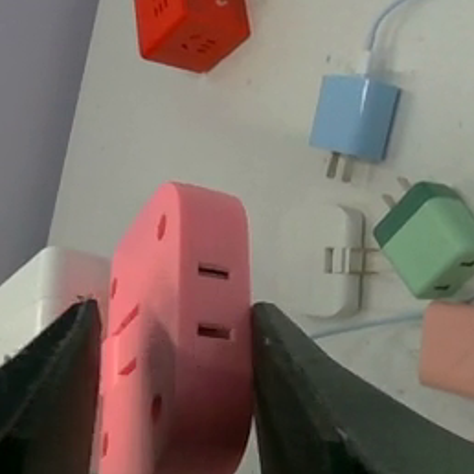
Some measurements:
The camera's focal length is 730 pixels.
In a mirrored, selfie-style preview of this shot, which way from the teal plug located at column 432, row 239 is the pink plug located at column 175, row 362: left or right? right
Moving at the same steady speed straight from the camera, which could the gripper reach first, the teal plug located at column 432, row 239 or the pink plug located at column 175, row 362? the pink plug
In Hebrew reading order, which of the pink plug located at column 175, row 362 or the teal plug located at column 432, row 239 would be read first? the teal plug
With two side-by-side cameras at this spot, which would have the bigger pixel offset between views: the teal plug located at column 432, row 239 or the pink plug located at column 175, row 362? the pink plug
